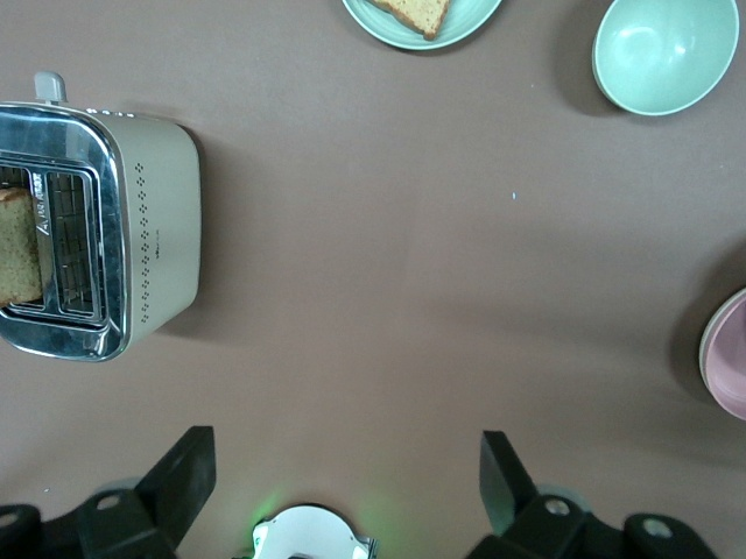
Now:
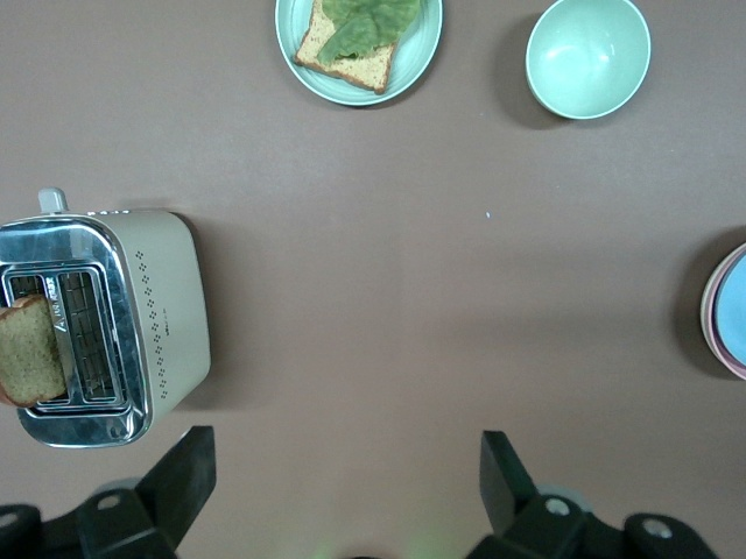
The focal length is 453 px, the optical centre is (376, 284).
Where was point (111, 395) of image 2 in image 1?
[89, 309]
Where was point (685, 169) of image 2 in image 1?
[730, 189]
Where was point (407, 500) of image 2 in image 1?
[370, 460]
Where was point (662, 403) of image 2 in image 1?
[639, 417]
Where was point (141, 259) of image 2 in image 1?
[140, 172]
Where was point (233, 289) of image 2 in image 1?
[233, 220]
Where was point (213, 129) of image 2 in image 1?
[240, 42]
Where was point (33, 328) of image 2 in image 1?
[13, 225]
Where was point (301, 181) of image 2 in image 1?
[325, 119]
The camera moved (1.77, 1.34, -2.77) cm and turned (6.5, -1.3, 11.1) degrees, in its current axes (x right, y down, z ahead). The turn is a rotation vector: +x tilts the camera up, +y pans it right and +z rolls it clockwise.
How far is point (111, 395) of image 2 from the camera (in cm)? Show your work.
Same point in image 1: (89, 309)
Lens distortion: small
With the camera's turn undone = (89, 309) rotated by (-6.5, 1.3, -11.1) degrees = (113, 415)
Parallax in y = 415 - 395 = 20 px
Pixels from centre = 415 - 284 = 131 px
Depth = (focal length * move down - pixels from centre * move ahead) / parallax = (453 * 1.34 - 131 * (-2.77)) / 20 = (607.02 - (-362.87)) / 20 = 969.89 / 20 = 48.5 cm
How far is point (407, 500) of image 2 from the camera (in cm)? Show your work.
Same point in image 1: (370, 460)
Lens distortion: small
With the camera's turn undone = (370, 460) rotated by (-6.5, 1.3, -11.1) degrees = (421, 519)
Parallax in y = 519 - 500 = 19 px
Pixels from centre = 519 - 284 = 235 px
Depth = (focal length * move down - pixels from centre * move ahead) / parallax = (453 * 1.34 - 235 * (-2.77)) / 19 = (607.02 - (-650.95)) / 19 = 1257.97 / 19 = 66.2 cm
